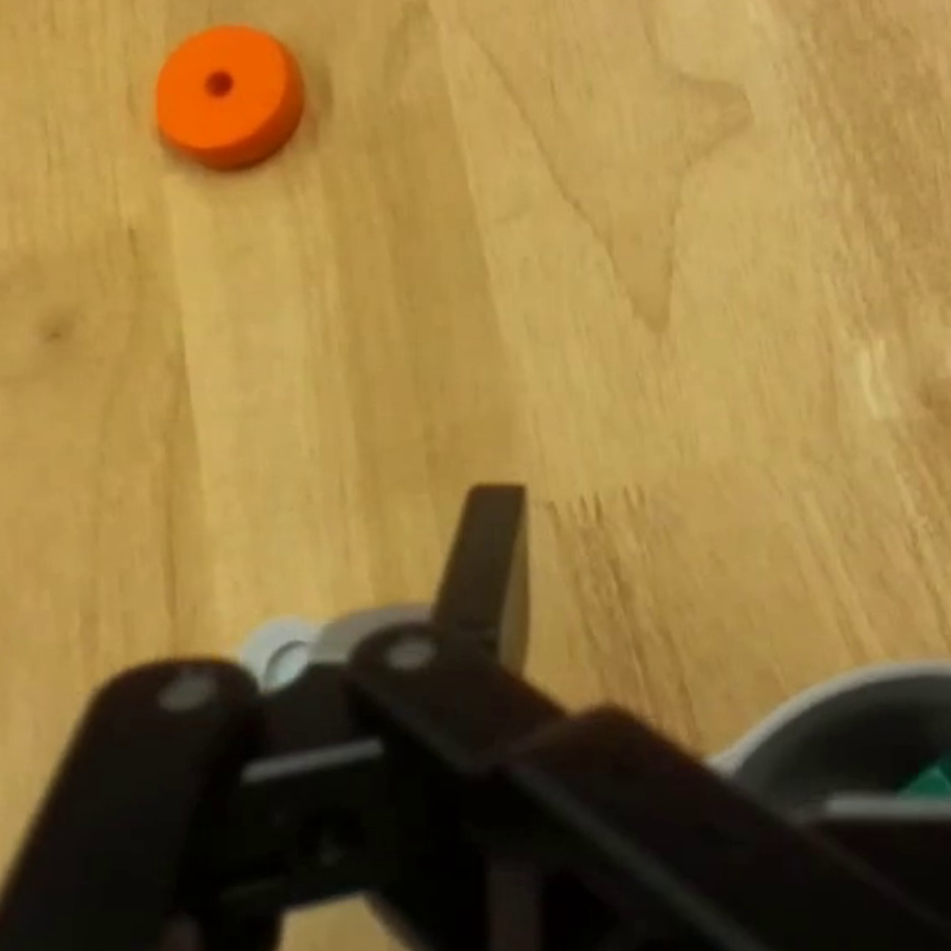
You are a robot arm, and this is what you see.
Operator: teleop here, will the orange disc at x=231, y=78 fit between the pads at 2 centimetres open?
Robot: No
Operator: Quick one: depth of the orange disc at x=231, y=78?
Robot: Approximately 31.1 centimetres
